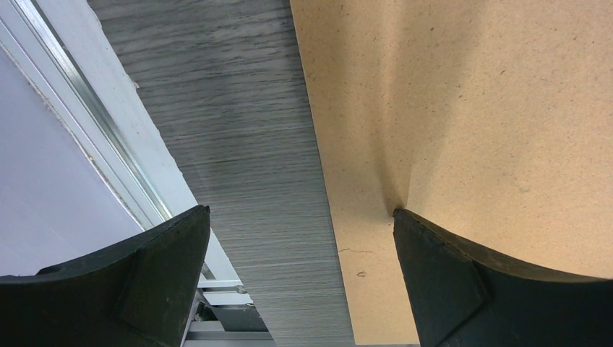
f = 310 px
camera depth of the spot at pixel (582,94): 11.0 cm
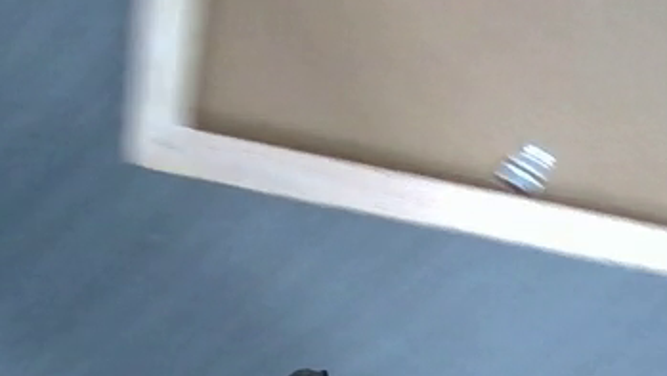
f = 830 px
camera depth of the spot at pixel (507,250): 27.7 cm
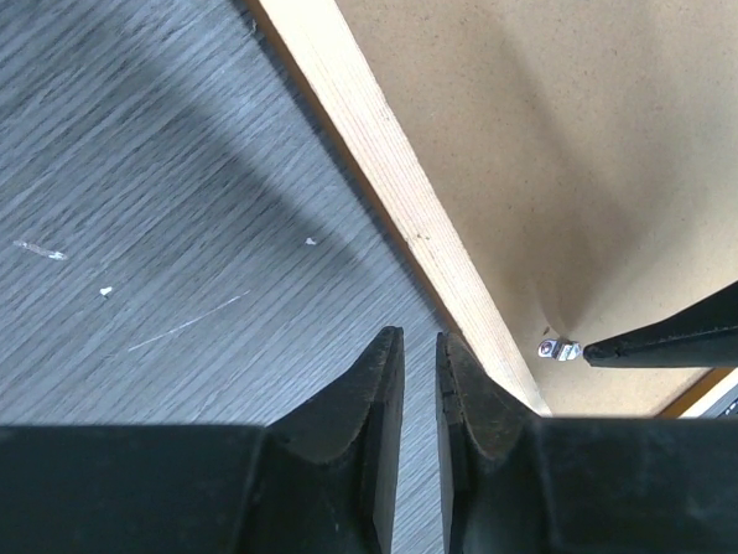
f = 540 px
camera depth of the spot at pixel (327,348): 18.3 cm
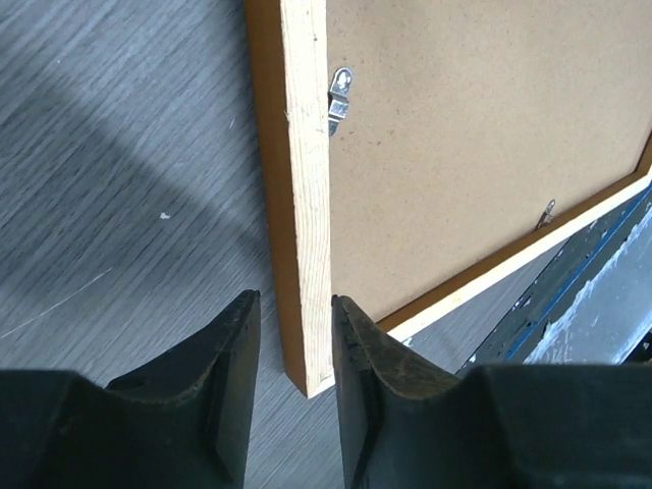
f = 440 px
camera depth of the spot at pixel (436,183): 21.0 cm
